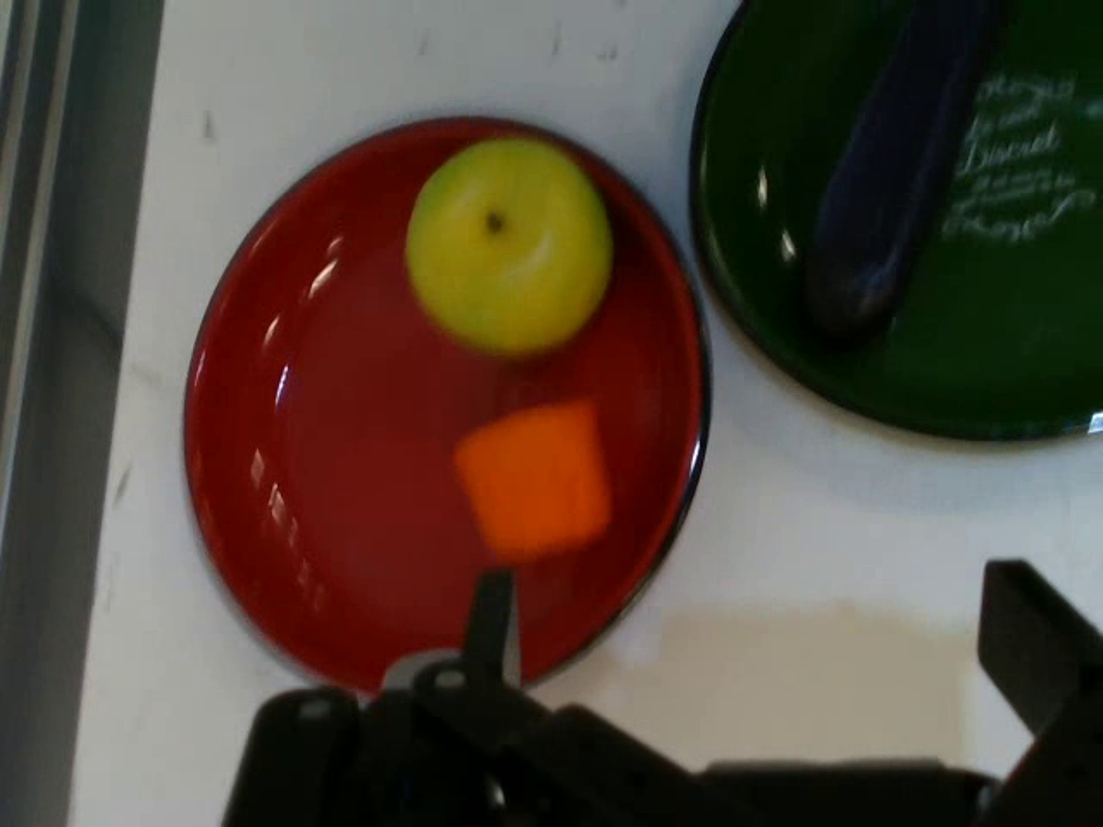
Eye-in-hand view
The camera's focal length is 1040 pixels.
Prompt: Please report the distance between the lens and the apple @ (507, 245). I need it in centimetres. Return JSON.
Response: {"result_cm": 40.2}

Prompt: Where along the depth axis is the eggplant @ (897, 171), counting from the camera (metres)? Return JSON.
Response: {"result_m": 0.384}

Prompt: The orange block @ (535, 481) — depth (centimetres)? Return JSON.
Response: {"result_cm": 39.5}

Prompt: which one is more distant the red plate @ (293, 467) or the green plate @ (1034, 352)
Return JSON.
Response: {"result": "red plate"}

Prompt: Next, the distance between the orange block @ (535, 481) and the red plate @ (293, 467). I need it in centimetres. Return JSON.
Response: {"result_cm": 14.8}

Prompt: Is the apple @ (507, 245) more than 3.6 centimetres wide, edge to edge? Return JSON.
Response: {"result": true}

